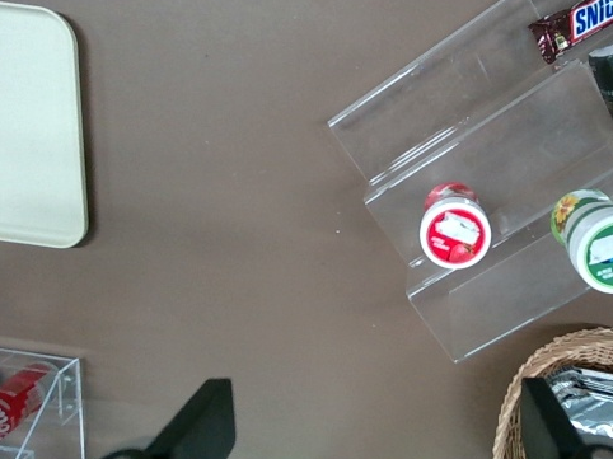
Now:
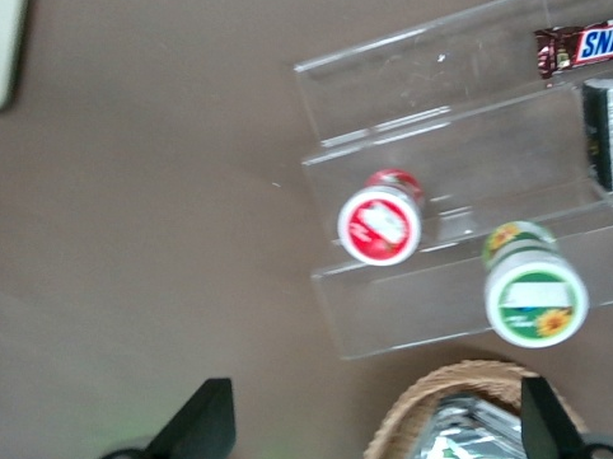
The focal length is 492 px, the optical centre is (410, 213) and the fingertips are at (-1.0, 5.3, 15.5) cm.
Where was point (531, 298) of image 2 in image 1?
out of view
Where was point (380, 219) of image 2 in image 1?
[455, 226]
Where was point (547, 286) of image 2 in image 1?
out of view
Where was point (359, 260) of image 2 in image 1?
[446, 268]
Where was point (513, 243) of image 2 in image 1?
[577, 211]
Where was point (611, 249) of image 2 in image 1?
out of view
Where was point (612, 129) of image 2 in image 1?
out of view
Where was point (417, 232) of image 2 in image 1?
[488, 228]
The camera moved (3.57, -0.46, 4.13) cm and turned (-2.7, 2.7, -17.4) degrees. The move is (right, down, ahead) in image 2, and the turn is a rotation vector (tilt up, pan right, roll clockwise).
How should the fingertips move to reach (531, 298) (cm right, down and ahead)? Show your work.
Same point in image 1: out of view, so can't triangulate
Depth ≈ 27.9 cm
Right of the camera = (x − centre x) × depth ÷ focal length = (531 − 410) × 27.9 ÷ 492 = 6.9 cm
Down from the camera = (y − centre y) × depth ÷ focal length = (298 − 213) × 27.9 ÷ 492 = 4.8 cm
Offset = (right, down, depth) − fingertips = (6.9, 4.8, 27.9) − (-1.0, 5.3, 15.5) = (7.9, -0.5, 12.4) cm
Would the fingertips close on that exact spot? no
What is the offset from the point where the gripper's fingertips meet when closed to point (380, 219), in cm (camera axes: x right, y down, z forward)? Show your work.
Same point in image 1: (455, 226)
Lens distortion: small
Corrected for the turn = (455, 226) rotated by (2.7, -2.7, 17.4) degrees = (430, 212)
Disparity in x = 430 − 380 = 50 px
Pixels from centre = 430 − 410 = 20 px
Depth = (focal length × move right − pixels from centre × move ahead) ÷ disparity = (492 × 3.57 − 20 × 4.13) ÷ 50 = (1756.44 − 82.6) ÷ 50 = 1673.84 ÷ 50 = 33.5 cm
Right of the camera = (x − centre x) × depth ÷ focal length = (380 − 410) × 33.5 ÷ 492 = -2.0 cm
Down from the camera = (y − centre y) × depth ÷ focal length = (219 − 213) × 33.5 ÷ 492 = 0.4 cm
Offset = (right, down, depth) − fingertips = (-2.0, 0.4, 33.5) − (-1.0, 5.3, 15.5) = (-1.0, -4.9, 18.0) cm
Would the fingertips close on that exact spot? no
